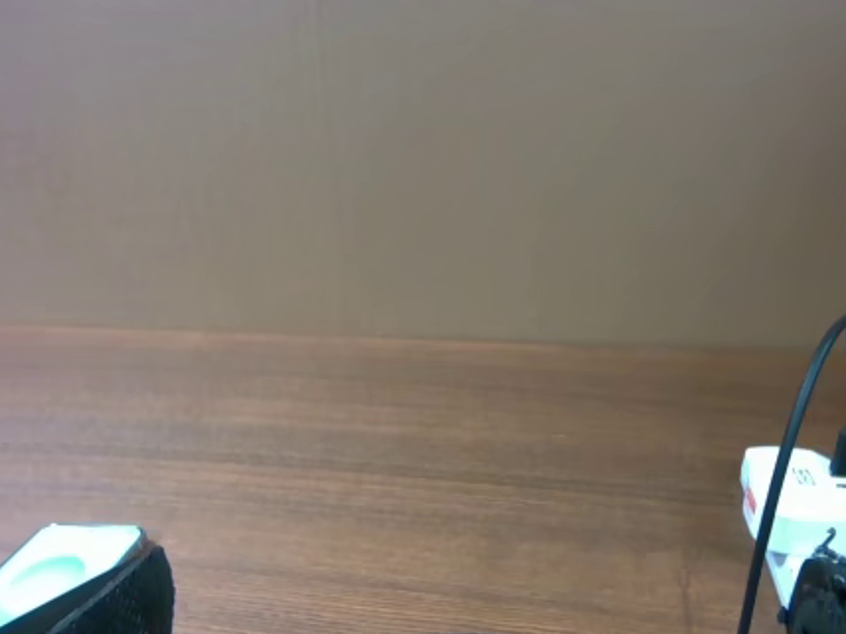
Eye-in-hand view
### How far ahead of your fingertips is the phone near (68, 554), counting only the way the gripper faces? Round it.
0.21m

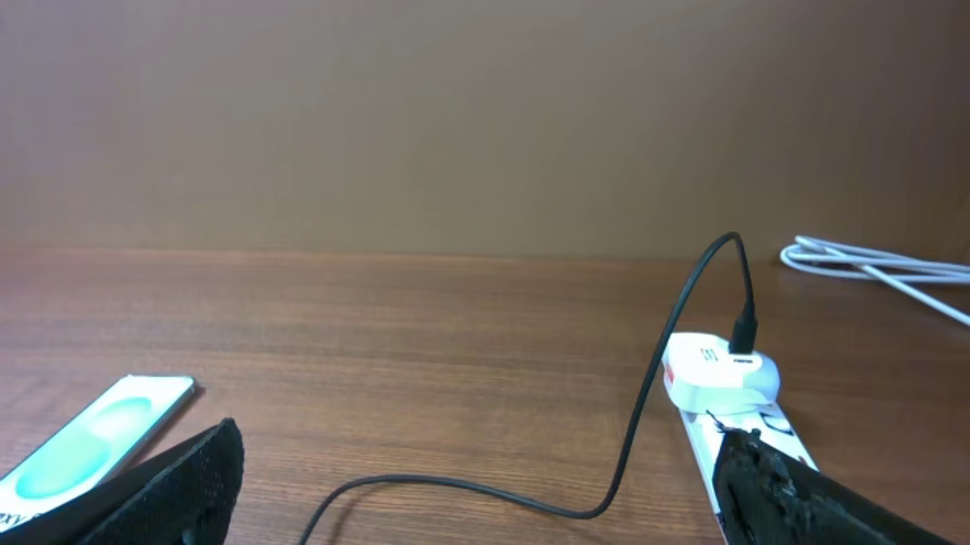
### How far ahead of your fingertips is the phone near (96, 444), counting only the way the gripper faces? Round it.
0.19m

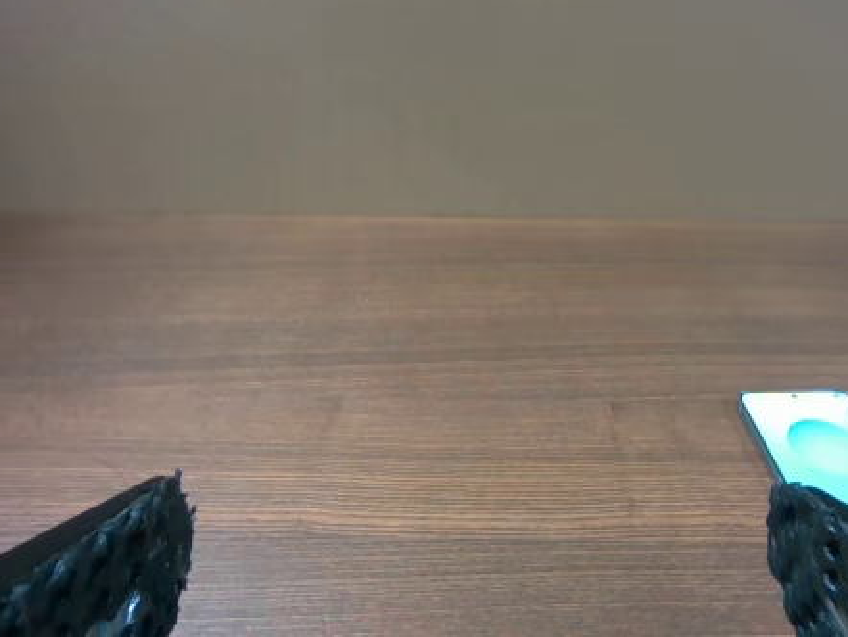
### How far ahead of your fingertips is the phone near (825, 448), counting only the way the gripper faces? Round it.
0.20m

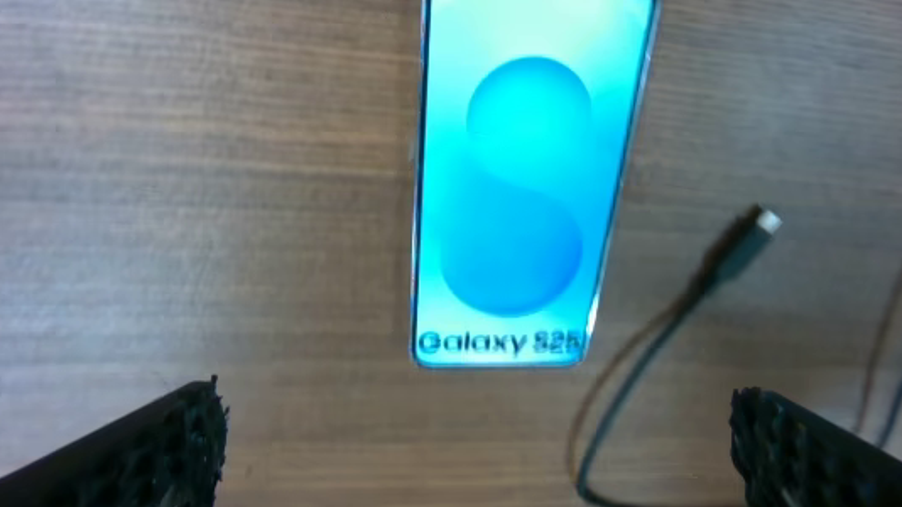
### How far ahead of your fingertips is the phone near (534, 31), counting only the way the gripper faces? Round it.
0.10m

